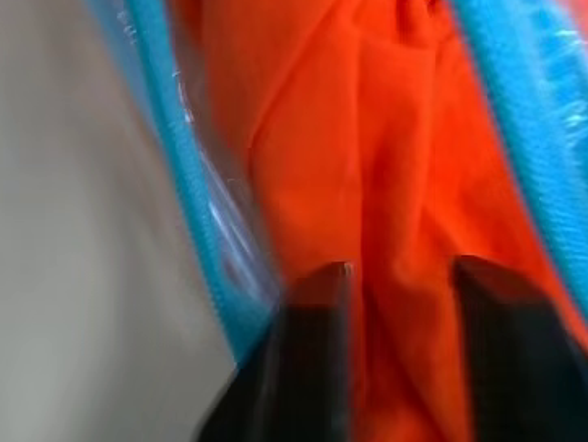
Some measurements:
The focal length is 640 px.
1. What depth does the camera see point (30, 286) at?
It's about 12.5 cm away.
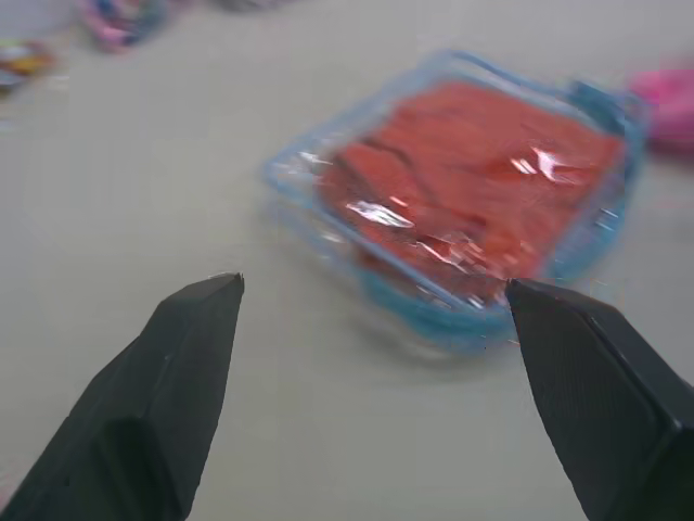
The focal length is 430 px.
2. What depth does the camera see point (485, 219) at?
It's about 22.3 cm away.
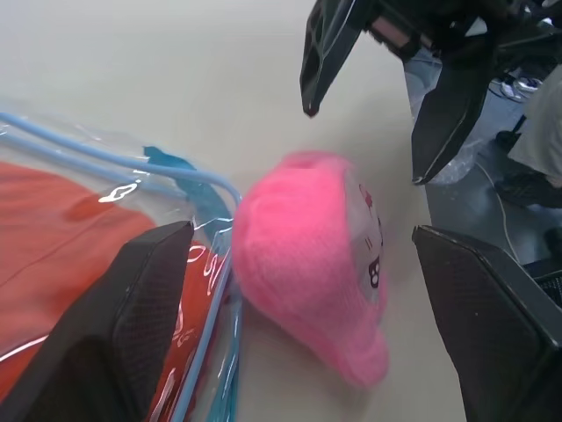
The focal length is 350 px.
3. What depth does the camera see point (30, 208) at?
It's about 15.1 cm away.
